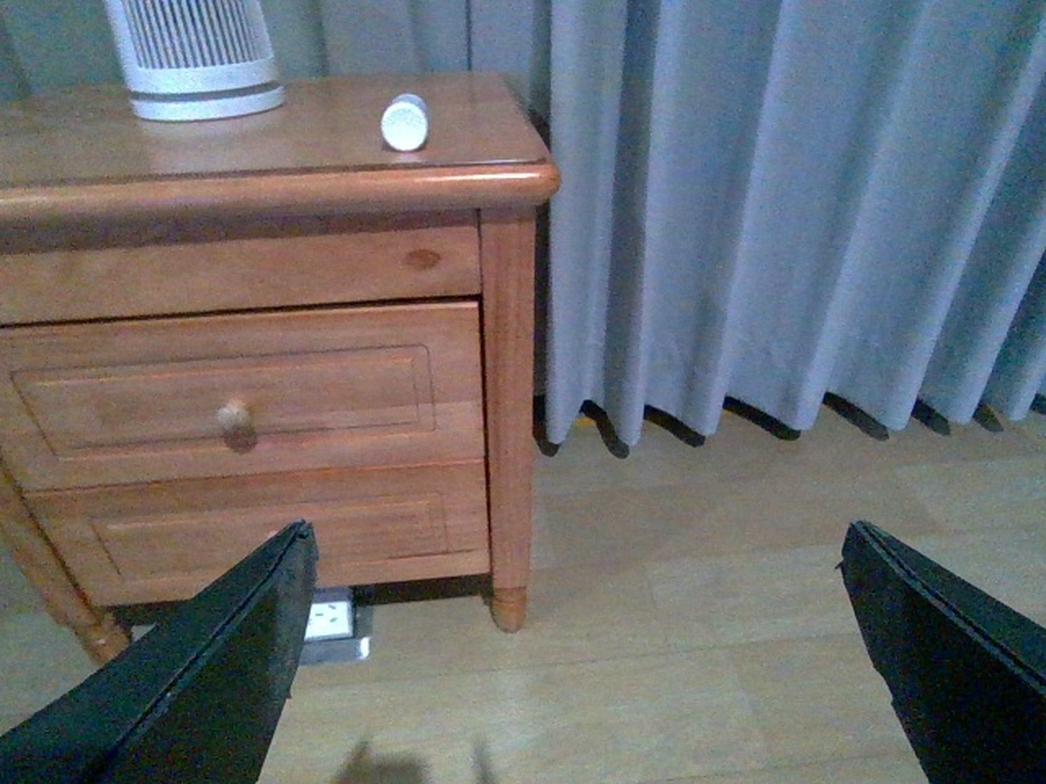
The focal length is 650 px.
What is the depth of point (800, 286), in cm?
87.5
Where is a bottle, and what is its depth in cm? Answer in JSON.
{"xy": [404, 123], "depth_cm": 43.2}
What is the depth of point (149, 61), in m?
0.54
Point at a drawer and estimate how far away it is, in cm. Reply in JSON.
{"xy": [237, 400], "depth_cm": 50.6}
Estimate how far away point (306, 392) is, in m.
0.51
